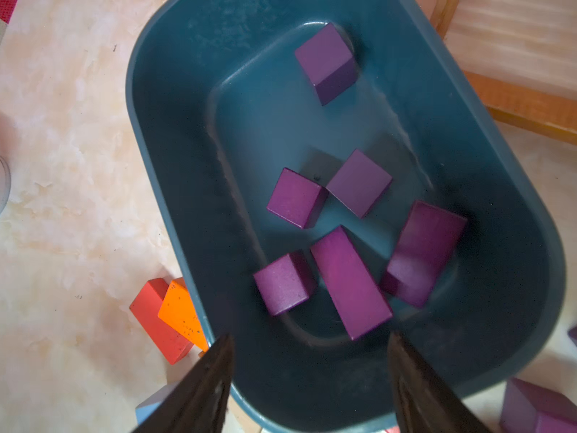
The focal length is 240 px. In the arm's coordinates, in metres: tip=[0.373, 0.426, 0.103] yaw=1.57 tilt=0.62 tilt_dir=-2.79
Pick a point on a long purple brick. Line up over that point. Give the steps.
Long purple brick: pixel (432, 230)
Where the gripper would land: (333, 304)
Error right in the image ≈ 0.060 m
Error up in the image ≈ 0.045 m
Image right, in the arm's axes = (cos(yaw), sin(yaw)) = (cos(1.57), sin(1.57)) = (0.001, 1.000)
Image up, in the arm's axes = (-sin(yaw), cos(yaw)) = (-1.000, 0.001)
Move = error right × image right + error up × image up = 0.060 × (0.001, 1.000) + 0.045 × (-1.000, 0.001) = (-0.045, 0.060) m
Goal = tip + move = (0.373, 0.426) + (-0.045, 0.060) = (0.328, 0.486) m
Distance to move = √((-0.045)² + 0.060²) = 0.075 m
Already lined up (within 0.02 m)? 0.075 ≥ 0.02, so no
